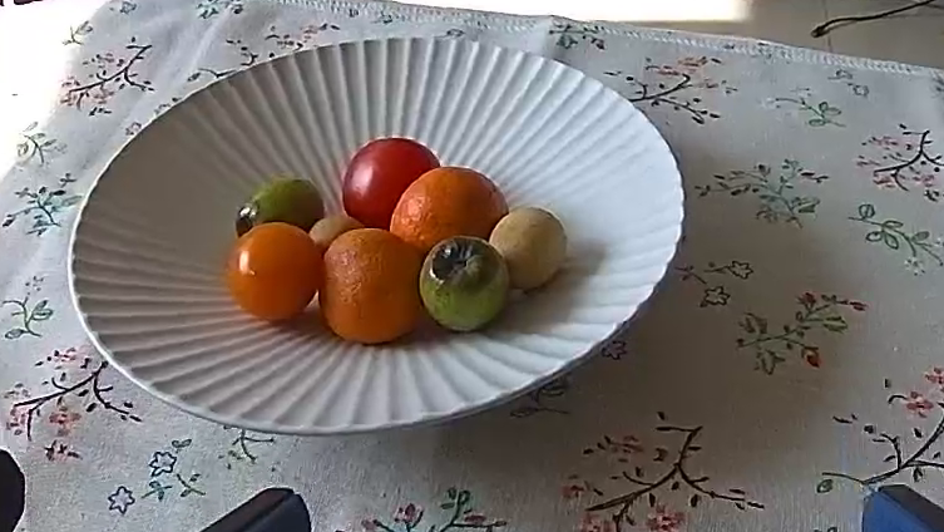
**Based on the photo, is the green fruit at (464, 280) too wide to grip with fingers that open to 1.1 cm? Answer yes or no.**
yes

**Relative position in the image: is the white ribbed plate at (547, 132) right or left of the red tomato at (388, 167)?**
right

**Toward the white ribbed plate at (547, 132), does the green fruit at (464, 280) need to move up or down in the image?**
up

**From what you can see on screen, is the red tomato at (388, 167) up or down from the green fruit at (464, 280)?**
up

